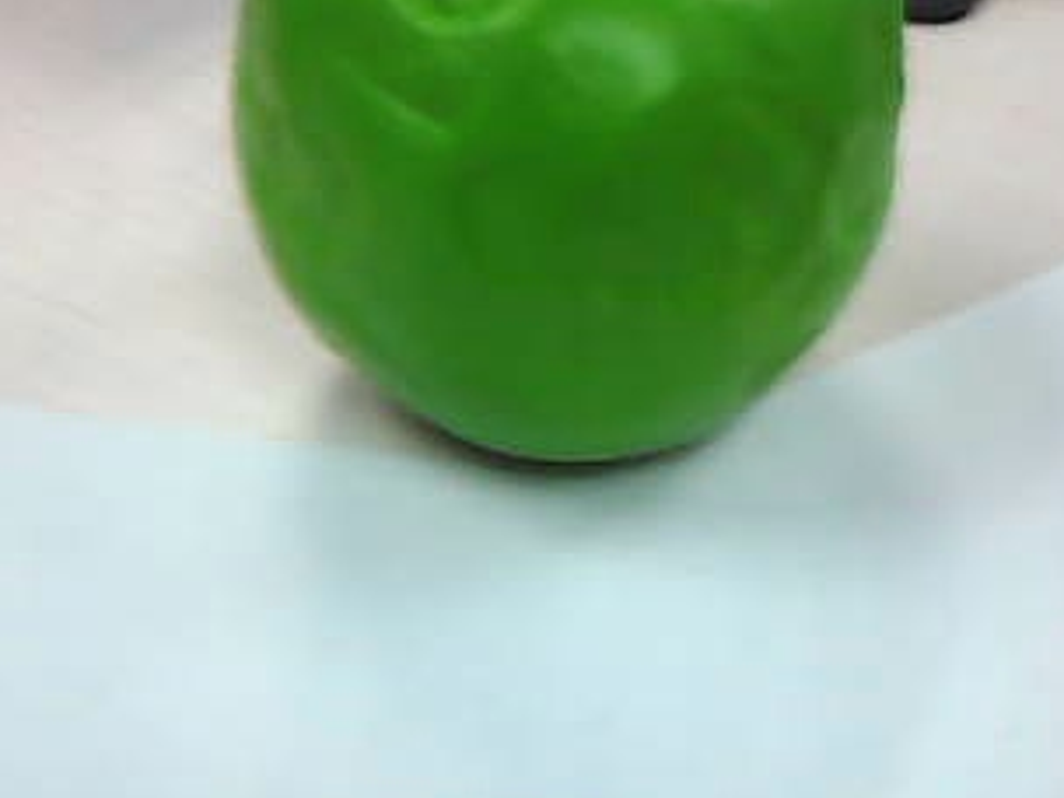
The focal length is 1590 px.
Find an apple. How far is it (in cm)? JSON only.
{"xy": [575, 47], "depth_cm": 15.3}
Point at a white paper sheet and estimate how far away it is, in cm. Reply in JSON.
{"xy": [1027, 638], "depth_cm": 18.6}
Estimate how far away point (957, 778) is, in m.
0.171
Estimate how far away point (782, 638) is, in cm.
18.4
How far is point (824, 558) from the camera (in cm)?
19.4
